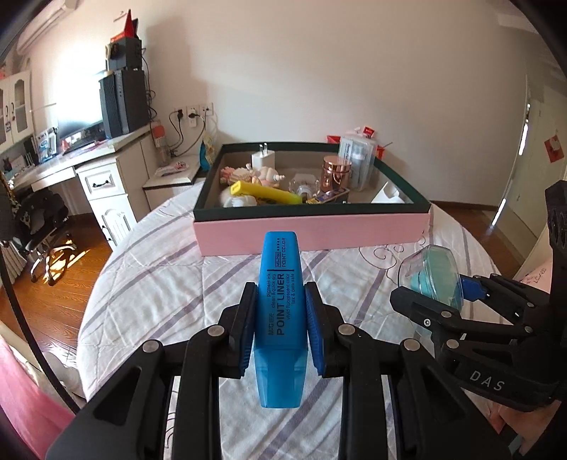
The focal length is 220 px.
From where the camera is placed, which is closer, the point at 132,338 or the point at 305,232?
the point at 132,338

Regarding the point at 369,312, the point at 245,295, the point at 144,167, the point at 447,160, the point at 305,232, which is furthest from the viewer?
the point at 447,160

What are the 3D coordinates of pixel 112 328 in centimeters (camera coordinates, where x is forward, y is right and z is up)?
(14.5, -15.5, -8.9)

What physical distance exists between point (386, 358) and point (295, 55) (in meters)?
1.444

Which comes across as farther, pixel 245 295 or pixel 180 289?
pixel 180 289

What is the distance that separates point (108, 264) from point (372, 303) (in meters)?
0.305

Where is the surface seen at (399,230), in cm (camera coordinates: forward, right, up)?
(23.9, 14.9, 0.3)

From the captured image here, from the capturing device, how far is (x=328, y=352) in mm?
69

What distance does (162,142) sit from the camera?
1.123 meters

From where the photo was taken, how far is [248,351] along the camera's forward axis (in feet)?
0.266

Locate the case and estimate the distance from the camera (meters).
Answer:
[432, 276], 0.118 meters

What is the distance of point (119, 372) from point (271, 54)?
144.0 centimetres

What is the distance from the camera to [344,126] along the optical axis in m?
1.293

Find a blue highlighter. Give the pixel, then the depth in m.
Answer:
(280,301), 0.105 m

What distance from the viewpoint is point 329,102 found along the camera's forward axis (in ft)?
3.899

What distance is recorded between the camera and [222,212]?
0.673 feet

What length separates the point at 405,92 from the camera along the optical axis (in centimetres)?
112.8

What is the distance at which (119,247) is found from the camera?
0.235 meters

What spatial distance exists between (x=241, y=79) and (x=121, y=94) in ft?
2.291
